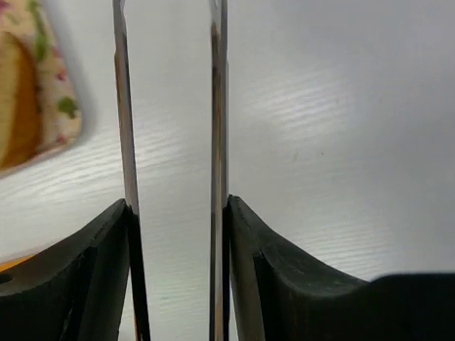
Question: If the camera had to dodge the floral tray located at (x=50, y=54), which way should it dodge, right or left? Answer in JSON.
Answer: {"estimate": "right"}

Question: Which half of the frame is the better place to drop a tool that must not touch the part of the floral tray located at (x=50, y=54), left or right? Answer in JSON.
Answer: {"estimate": "right"}

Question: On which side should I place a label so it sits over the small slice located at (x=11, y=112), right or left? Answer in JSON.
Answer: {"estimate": "left"}

